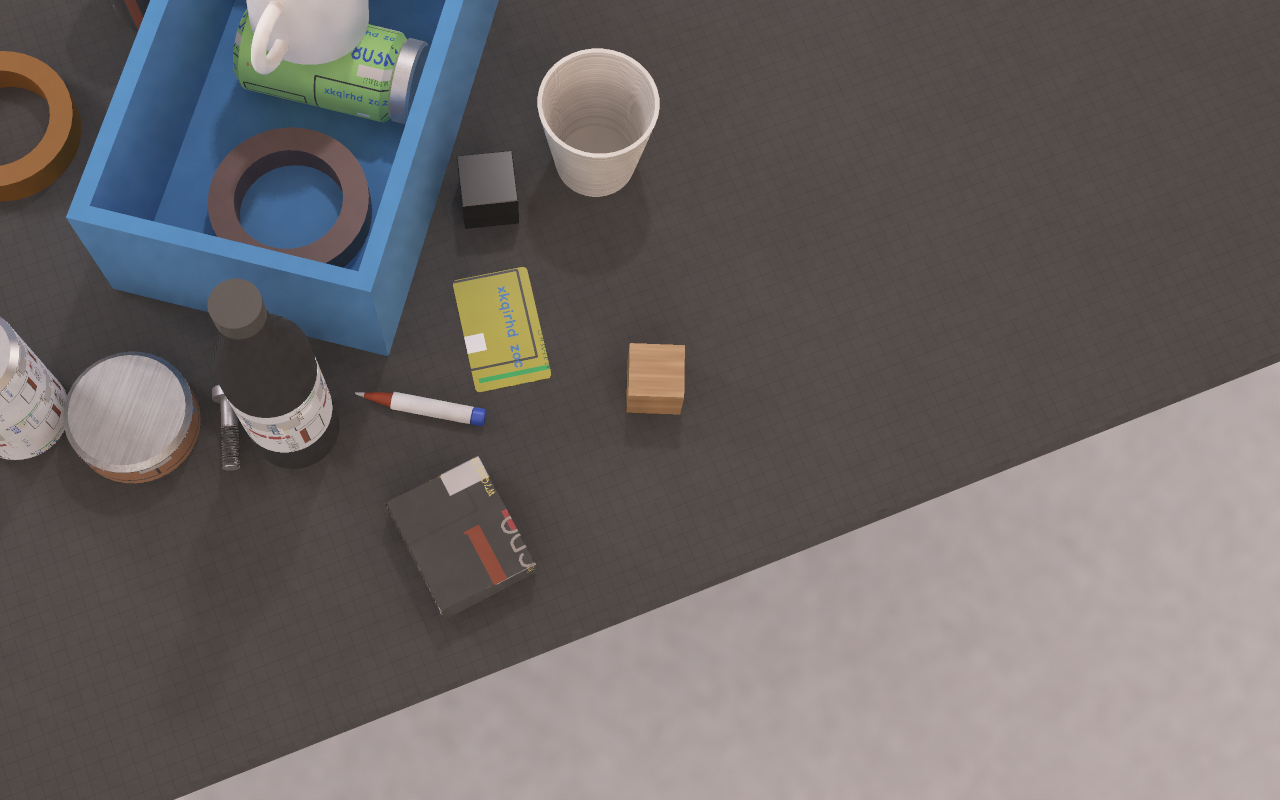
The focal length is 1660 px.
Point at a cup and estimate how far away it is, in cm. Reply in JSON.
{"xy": [597, 118], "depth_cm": 121.3}
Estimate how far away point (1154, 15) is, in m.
1.280
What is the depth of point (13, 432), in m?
1.072
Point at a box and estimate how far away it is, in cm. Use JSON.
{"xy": [461, 537], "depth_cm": 109.5}
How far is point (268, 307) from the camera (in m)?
1.124
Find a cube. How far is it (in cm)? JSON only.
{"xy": [655, 378], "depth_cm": 112.6}
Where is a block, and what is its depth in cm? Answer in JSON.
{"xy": [488, 189], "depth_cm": 116.2}
